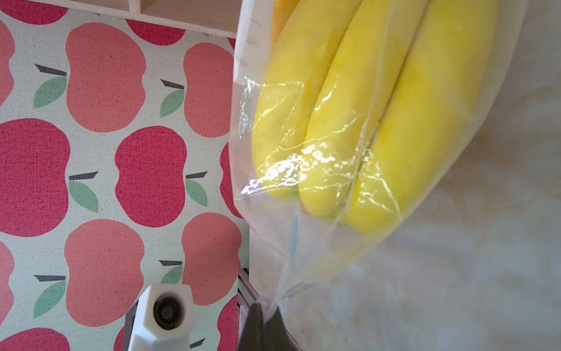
Estimate, in the real 3D scene, the distance from pixel (336,138) to pixel (59,86). (Unit: m) Answer in a sentence.
Answer: It's about 0.560 m.
How much distance separates the camera from pixel (133,10)? (Unit: m) Tell me briefly.
Answer: About 0.351 m from the camera.
From where the camera stands, is pixel (207,264) or pixel (336,138) closer? Tell me briefly.
Answer: Looks like pixel (336,138).
How far is pixel (551,157) from me, looking through this camera? (Unit: m) Tell me briefly.
Answer: Maybe 0.137 m.
What's the depth to pixel (165,103)? (Unit: m) Tell me briefly.
Answer: Roughly 0.530 m.
